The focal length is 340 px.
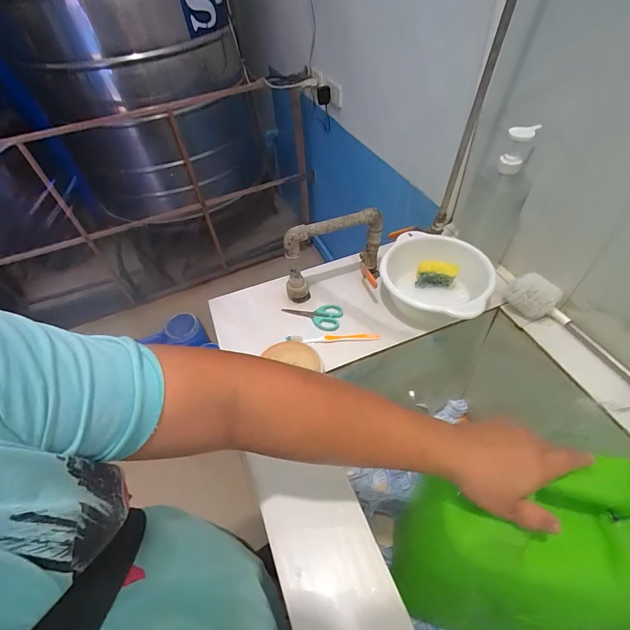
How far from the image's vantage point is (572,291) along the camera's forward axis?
61.0 centimetres

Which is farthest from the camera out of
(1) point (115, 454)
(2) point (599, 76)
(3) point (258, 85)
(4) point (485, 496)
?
(3) point (258, 85)

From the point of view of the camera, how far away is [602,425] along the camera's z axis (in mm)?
536

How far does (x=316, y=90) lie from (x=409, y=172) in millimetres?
602

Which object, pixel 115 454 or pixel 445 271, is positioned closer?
pixel 115 454

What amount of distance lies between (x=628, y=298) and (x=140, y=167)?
176.9 centimetres

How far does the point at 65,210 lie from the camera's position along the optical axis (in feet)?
4.91

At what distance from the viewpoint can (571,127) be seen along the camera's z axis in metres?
0.56

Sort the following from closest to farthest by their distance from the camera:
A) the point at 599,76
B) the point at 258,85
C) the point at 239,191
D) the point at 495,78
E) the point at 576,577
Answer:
1. the point at 576,577
2. the point at 599,76
3. the point at 495,78
4. the point at 258,85
5. the point at 239,191

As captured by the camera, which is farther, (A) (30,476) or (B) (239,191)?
(B) (239,191)

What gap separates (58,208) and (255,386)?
1731 mm

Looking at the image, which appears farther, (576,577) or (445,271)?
(445,271)

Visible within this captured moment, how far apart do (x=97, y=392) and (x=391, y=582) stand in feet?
1.38

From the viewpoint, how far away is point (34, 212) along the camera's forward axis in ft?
5.07

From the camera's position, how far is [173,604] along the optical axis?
0.855 ft

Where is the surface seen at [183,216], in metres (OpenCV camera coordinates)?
(-0.656, -0.491, 1.693)

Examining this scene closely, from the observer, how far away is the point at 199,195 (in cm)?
172.4

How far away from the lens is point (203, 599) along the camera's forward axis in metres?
0.29

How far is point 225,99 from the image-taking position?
1467 millimetres

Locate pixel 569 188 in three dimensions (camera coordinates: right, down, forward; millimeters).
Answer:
(454, -226, 607)

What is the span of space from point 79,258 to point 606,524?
197.7 centimetres

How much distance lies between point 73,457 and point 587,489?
1.546 ft

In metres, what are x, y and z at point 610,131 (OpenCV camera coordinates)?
(0.472, -0.293, 0.541)
